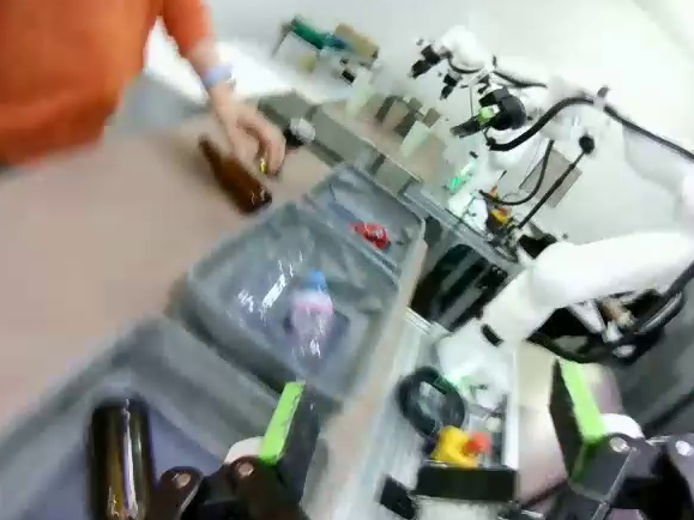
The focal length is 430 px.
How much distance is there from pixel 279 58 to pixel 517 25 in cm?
170.6

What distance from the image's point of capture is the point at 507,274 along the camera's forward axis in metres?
1.907

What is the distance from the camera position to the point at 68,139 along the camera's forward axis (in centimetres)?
57.2

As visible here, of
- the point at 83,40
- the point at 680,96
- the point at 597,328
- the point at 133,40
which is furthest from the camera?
the point at 680,96

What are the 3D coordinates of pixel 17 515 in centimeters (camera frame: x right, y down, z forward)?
(-25.2, 19.2, 21.7)

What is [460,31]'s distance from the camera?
5.100ft

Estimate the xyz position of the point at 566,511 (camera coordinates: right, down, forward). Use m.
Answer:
(0.042, 0.048, 0.066)

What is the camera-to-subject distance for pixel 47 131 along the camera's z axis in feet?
1.700

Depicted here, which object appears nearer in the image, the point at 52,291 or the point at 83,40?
the point at 52,291

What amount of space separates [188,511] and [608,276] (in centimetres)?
79.7

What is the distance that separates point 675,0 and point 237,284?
309.6 centimetres

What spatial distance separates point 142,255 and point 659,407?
3.334 meters

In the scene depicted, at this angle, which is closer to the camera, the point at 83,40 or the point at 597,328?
the point at 83,40

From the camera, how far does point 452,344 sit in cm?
93.4

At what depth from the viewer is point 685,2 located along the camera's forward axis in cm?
177.1

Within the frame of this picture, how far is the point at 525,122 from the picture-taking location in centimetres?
90.3

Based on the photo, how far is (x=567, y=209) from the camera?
2.934 metres

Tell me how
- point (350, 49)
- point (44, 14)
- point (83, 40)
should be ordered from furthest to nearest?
1. point (350, 49)
2. point (83, 40)
3. point (44, 14)

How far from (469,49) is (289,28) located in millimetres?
822

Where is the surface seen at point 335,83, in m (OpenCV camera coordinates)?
(-0.068, -0.967, 2.248)

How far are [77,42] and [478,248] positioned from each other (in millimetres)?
1744

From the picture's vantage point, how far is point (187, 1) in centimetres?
63.5
